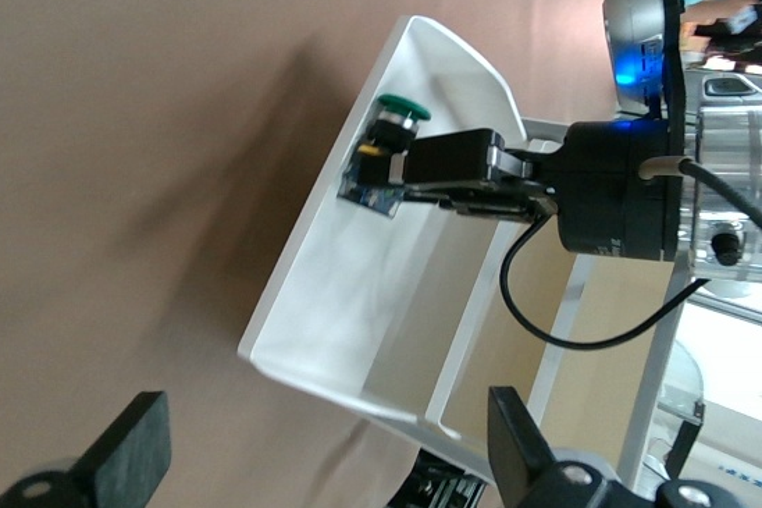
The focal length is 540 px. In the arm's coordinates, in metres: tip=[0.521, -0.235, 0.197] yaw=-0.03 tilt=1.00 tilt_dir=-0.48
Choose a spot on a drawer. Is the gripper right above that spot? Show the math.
Drawer: pixel (334, 302)
Spot straight below the gripper: (17, 220)
Gap right in the picture ≈ 0.155 m
Gap up in the picture ≈ -0.116 m
Picture right, in the arm's axes = (cos(yaw), sin(yaw)) = (cos(-0.03), sin(-0.03)) = (1.000, -0.030)
Picture up, in the arm's axes = (-sin(yaw), cos(yaw)) = (0.030, 1.000)
Move = gap right × picture right + gap up × picture up = 0.155 × (1.000, -0.030) + (-0.116) × (0.030, 1.000) = (0.152, -0.121) m
Goal = tip + move = (0.521, -0.235) + (0.152, -0.121) = (0.673, -0.356) m
Length of the move = √(0.152² + (-0.121)²) = 0.194 m
Lined up (within 0.02 m)? 0.194 ≥ 0.02, so no
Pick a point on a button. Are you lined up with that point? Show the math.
Button: pixel (396, 114)
Spot straight below the gripper: (17, 220)
Gap right in the picture ≈ 0.194 m
Gap up in the picture ≈ 0.021 m
Picture right, in the arm's axes = (cos(yaw), sin(yaw)) = (cos(-0.03), sin(-0.03)) = (1.000, -0.030)
Picture up, in the arm's axes = (-sin(yaw), cos(yaw)) = (0.030, 1.000)
Move = gap right × picture right + gap up × picture up = 0.194 × (1.000, -0.030) + 0.021 × (0.030, 1.000) = (0.195, 0.015) m
Goal = tip + move = (0.521, -0.235) + (0.195, 0.015) = (0.716, -0.220) m
Length of the move = √(0.195² + 0.015²) = 0.196 m
Lined up (within 0.02 m)? 0.196 ≥ 0.02, so no
